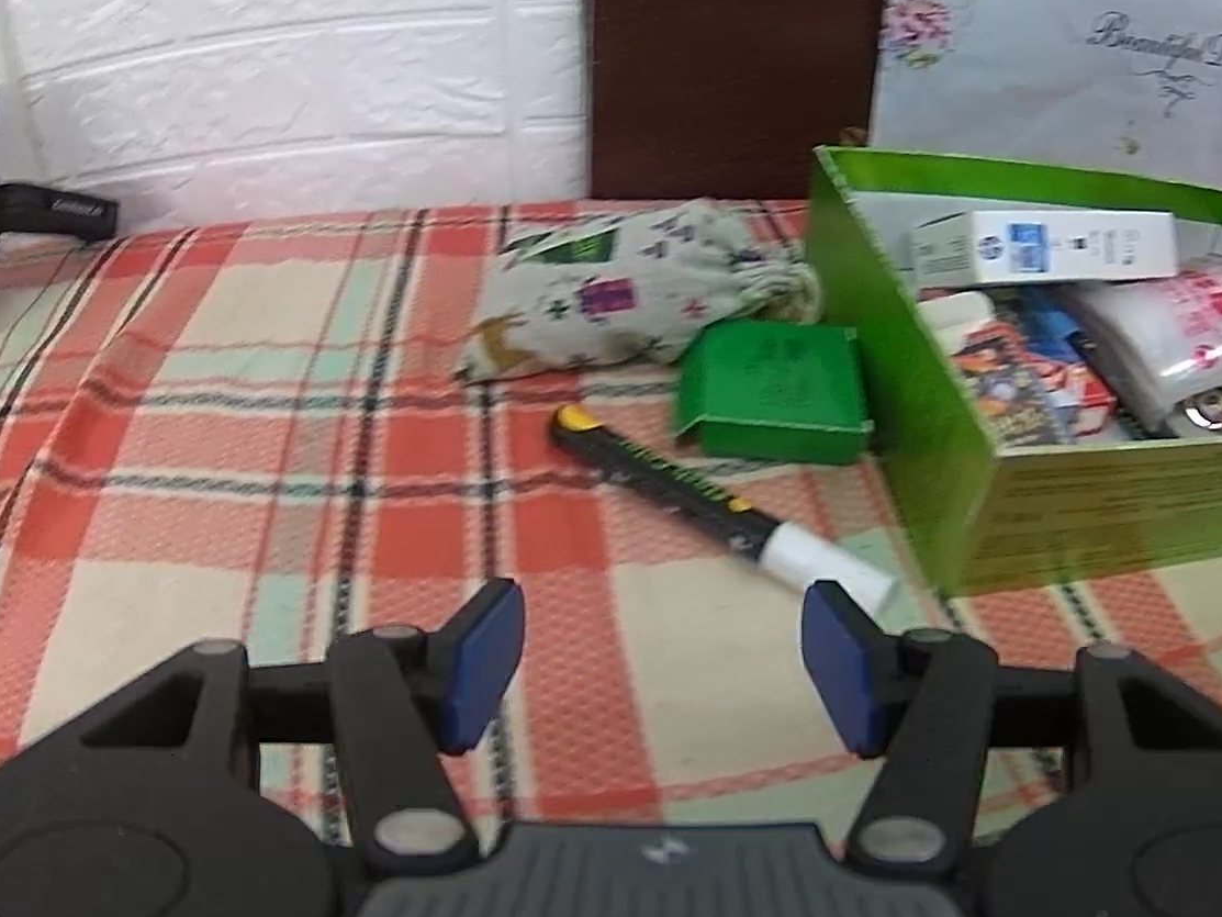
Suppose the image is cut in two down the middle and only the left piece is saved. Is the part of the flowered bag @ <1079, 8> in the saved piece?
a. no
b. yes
a. no
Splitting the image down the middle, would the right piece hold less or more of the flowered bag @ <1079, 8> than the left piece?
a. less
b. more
b. more
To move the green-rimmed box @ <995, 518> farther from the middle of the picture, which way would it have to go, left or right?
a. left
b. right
b. right
